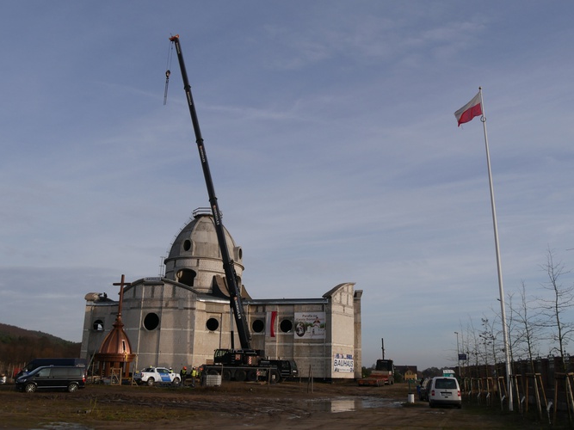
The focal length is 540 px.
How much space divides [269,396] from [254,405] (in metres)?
8.49

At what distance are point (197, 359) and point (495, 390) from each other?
32075 mm

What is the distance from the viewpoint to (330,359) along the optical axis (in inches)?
2214

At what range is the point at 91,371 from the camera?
5144 cm

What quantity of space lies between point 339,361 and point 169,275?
76.5 ft

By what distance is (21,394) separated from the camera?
29703 millimetres

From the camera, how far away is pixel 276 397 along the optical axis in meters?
34.6

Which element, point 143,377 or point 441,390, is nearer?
point 441,390

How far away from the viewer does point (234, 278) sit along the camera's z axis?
4832 centimetres

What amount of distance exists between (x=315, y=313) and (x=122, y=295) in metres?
20.3

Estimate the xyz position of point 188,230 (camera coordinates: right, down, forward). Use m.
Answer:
(-12.17, 2.00, 66.86)

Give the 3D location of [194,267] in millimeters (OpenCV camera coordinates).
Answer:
(-11047, 6319, 64035)

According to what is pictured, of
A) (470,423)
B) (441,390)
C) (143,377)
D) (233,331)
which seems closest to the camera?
(470,423)

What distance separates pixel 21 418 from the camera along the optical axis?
17637 mm

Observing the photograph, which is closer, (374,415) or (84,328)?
(374,415)

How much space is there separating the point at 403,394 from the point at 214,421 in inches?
1174

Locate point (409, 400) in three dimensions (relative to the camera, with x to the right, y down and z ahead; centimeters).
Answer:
(691, 1050, 3034)

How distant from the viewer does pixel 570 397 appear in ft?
52.1

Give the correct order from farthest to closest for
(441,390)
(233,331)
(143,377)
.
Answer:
(233,331) > (143,377) > (441,390)

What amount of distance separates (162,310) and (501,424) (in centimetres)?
4339

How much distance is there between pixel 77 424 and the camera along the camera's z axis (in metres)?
16.4

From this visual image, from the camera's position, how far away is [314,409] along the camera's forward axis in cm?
2577
